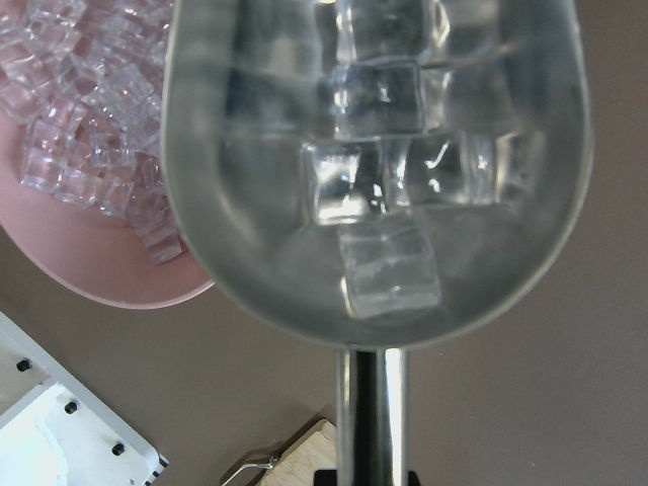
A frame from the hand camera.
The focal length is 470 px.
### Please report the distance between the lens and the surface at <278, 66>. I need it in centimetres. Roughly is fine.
around 12 centimetres

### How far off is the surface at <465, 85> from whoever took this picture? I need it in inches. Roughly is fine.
around 5 inches

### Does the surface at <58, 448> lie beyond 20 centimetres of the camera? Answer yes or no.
yes

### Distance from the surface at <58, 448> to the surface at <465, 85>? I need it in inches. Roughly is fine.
around 21 inches

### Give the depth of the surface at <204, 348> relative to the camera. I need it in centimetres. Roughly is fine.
around 40 centimetres

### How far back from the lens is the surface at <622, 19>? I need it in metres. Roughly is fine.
around 0.25 metres

